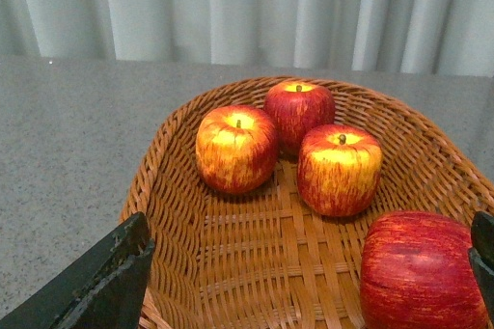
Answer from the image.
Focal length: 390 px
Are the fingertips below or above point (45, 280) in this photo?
above
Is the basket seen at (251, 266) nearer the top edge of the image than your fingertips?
no
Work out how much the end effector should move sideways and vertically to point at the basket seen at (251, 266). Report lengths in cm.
2.1 to the left; 13.8 down
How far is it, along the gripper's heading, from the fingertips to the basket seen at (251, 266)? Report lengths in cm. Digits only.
10.6
